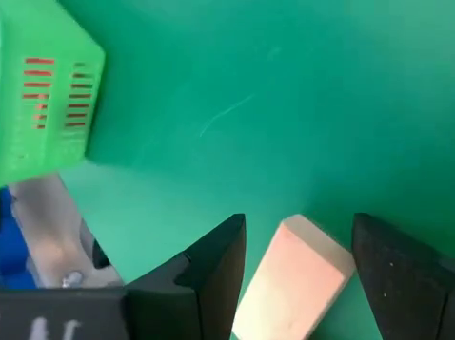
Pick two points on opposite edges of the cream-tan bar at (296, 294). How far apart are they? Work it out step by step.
Actual span ≈ 3.1 cm
Opposite edges: (257, 269), (325, 313)
Apparent span = √((325 − 257)² + (313 − 269)²) = 81 px
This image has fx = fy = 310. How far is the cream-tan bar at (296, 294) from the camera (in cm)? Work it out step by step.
Depth = focal length × actual span / apparent span = 310 × 3.1 / 81 = 11.9 cm
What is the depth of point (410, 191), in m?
0.102
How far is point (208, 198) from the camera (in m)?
0.167
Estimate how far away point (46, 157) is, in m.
0.198
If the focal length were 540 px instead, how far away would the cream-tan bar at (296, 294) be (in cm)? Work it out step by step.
Depth = focal length × actual span / apparent span = 540 × 3.1 / 81 = 20.7 cm
